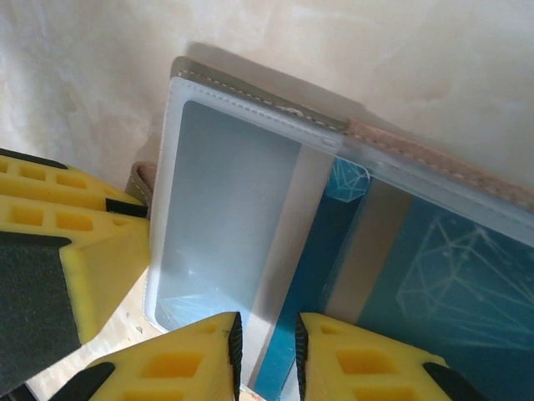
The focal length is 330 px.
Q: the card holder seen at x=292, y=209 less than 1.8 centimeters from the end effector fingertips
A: No
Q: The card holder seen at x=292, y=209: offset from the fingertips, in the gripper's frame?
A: Right 0.6 centimeters, up 3.4 centimeters and forward 0.8 centimeters
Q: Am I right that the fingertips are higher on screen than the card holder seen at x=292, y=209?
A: No
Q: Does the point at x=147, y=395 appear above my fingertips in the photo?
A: No
